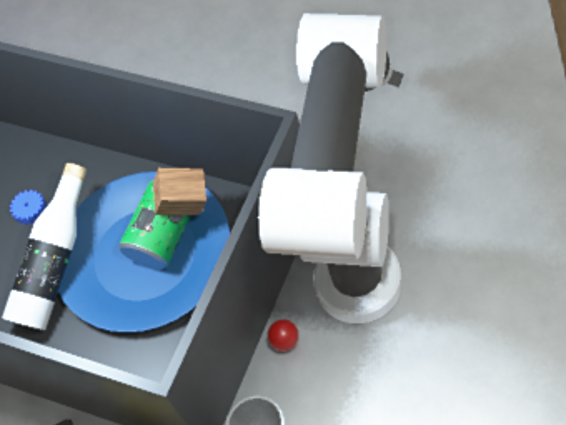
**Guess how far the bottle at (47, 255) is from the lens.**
1.5 metres

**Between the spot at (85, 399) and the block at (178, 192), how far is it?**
0.3 metres

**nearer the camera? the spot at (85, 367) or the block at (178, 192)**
the spot at (85, 367)

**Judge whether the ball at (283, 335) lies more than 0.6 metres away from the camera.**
yes

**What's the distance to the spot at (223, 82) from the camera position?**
1.7 metres

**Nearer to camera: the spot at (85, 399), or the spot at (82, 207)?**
the spot at (85, 399)

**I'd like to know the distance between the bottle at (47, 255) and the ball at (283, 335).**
0.3 metres

